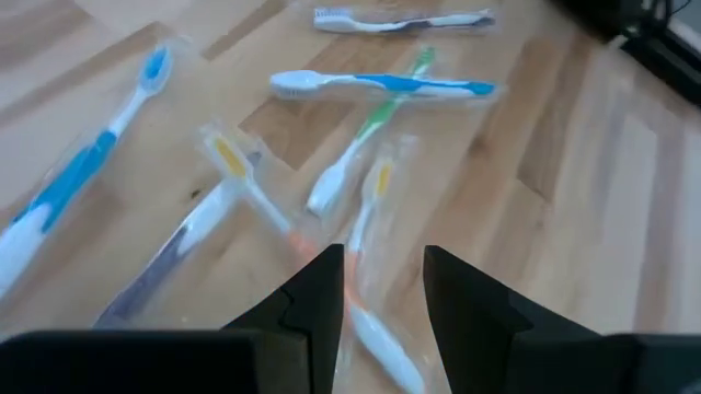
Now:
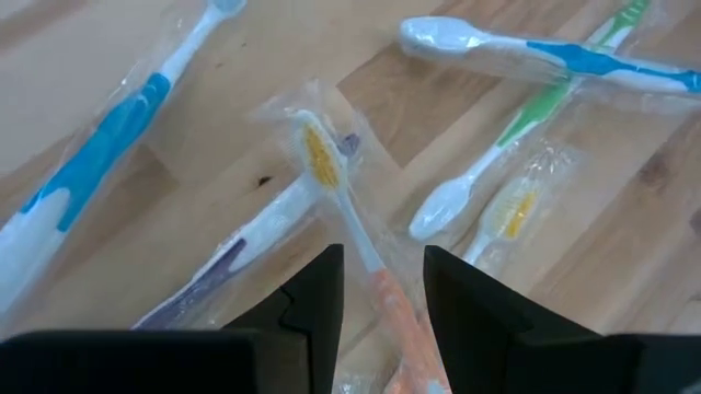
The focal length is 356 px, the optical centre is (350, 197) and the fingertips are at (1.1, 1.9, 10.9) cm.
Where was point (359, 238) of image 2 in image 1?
[272, 213]
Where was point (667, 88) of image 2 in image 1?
[462, 94]
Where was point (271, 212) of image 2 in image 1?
[203, 206]
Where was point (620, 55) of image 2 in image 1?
[424, 79]
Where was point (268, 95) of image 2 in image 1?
[189, 132]
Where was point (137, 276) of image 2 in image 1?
[102, 273]
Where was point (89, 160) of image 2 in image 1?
[63, 182]
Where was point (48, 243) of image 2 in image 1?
[32, 242]
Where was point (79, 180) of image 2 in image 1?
[56, 196]
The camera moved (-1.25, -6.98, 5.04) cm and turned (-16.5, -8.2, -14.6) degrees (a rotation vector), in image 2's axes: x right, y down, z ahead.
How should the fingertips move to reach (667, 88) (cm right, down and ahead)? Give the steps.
Match in image 1: (462, 94)
Lens distortion: small
Without the rotation = (462, 94) rotated by (16.5, 8.2, 14.6) degrees = (583, 6)
Disparity in x = 583 - 667 = -84 px
Pixels from centre = 583 - 350 = 233 px
Depth = (focal length * move right - pixels from centre * move ahead) / disparity = (356 * (-1.25) - 233 * 5.04) / (-84) = (-445 - 1174.32) / (-84) = -1619.32 / (-84) = 19.3 cm
Right of the camera ≈ 17.4 cm
Down from the camera ≈ -6.0 cm
From the fingertips = (right, down, depth) - fingertips = (17.4, -6.0, 19.3) - (1.1, 1.9, 10.9) = (16.3, -7.9, 8.4) cm
Between the fingers? no
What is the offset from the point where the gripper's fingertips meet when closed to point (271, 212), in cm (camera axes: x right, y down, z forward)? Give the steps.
Match in image 1: (203, 206)
Lens distortion: small
Without the rotation = (203, 206) rotated by (16.5, 8.2, 14.6) degrees = (269, 73)
Disparity in y = 73 - 212 = -139 px
Pixels from centre = 73 - 197 = -124 px
Depth = (focal length * move down - pixels from centre * move ahead) / disparity = (356 * (-6.98) - (-124) * 5.04) / (-139) = (-2484.88 - (-624.96)) / (-139) = -1859.92 / (-139) = 13.4 cm
Right of the camera = (x - centre x) * depth / focal length = (271 - 350) * 13.4 / 356 = -3.0 cm
Down from the camera = (y - centre y) * depth / focal length = (212 - 197) * 13.4 / 356 = 0.6 cm
From the fingertips = (right, down, depth) - fingertips = (-3.0, 0.6, 13.4) - (1.1, 1.9, 10.9) = (-4.1, -1.3, 2.5) cm
Between the fingers? no
